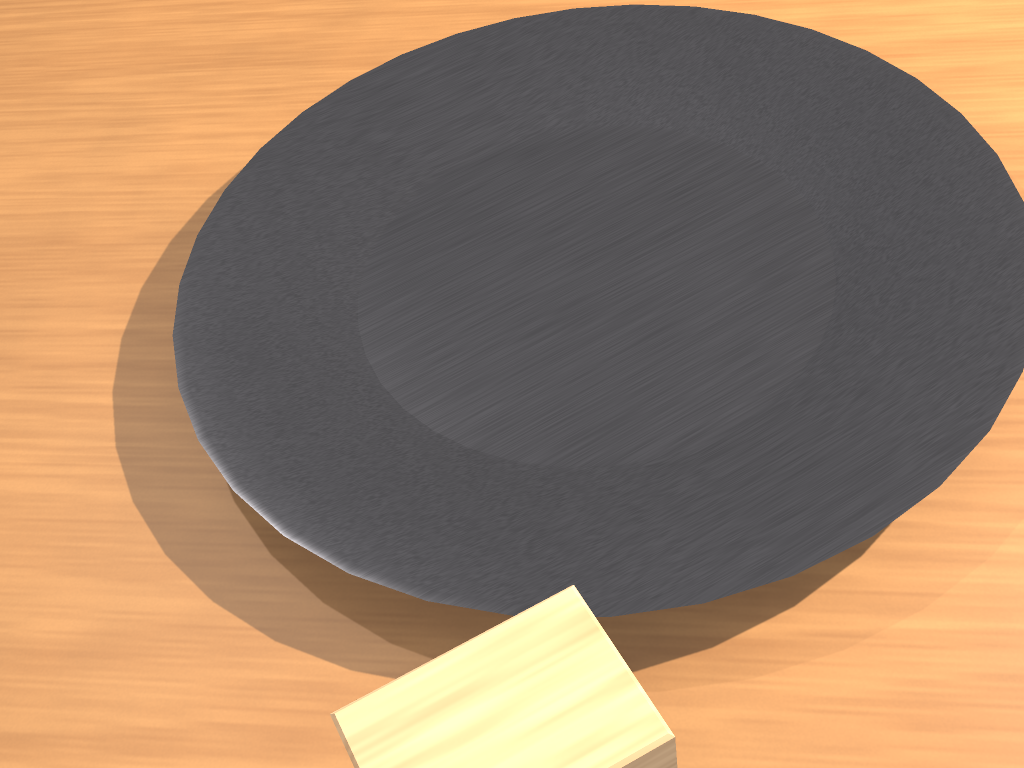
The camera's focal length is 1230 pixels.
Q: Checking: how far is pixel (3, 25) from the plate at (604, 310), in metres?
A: 0.336 m
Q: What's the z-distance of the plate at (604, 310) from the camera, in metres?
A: 0.382 m
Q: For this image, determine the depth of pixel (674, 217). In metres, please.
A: 0.405 m
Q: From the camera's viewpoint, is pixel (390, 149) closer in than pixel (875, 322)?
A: no
